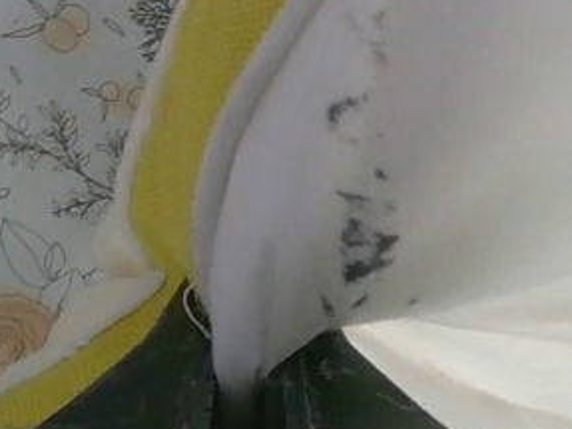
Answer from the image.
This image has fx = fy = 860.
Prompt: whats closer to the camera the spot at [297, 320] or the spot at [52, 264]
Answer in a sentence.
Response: The spot at [297, 320] is nearer the lens.

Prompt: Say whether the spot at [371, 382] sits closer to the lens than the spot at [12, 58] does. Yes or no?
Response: yes

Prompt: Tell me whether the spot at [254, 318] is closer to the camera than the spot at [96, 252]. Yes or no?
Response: yes

